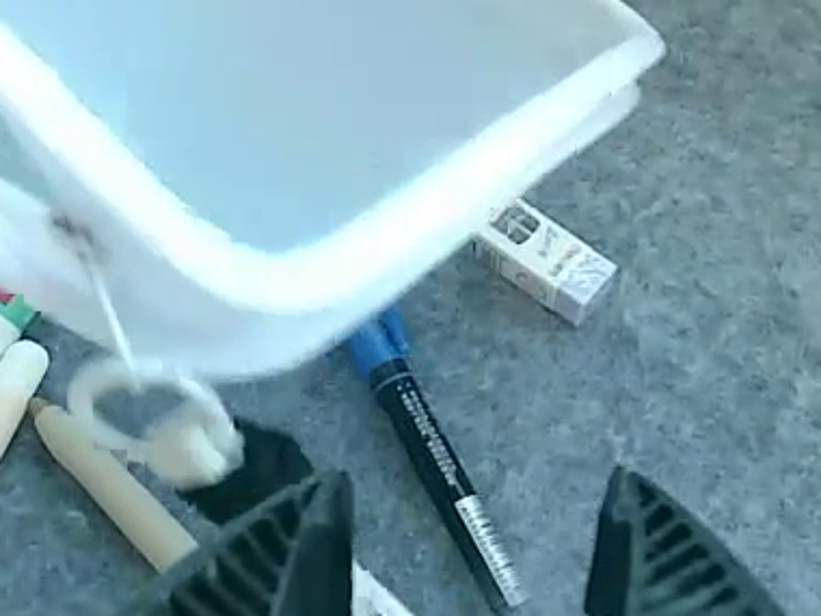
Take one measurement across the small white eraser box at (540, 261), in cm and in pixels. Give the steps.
Physical size ~ 2.1 cm
Edge pixels: (520, 291), (565, 227)
Size in pixels = sqrt((565 - 520)**2 + (291 - 227)**2) = 78 px
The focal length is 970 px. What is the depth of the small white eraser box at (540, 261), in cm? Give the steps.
Depth = focal length * physical size / size in pixels = 970 * 2.1 / 78 = 26.1 cm
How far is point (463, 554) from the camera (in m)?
0.229
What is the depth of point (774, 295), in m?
0.264
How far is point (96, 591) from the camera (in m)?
0.229
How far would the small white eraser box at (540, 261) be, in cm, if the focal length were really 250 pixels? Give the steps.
Depth = focal length * physical size / size in pixels = 250 * 2.1 / 78 = 6.7 cm
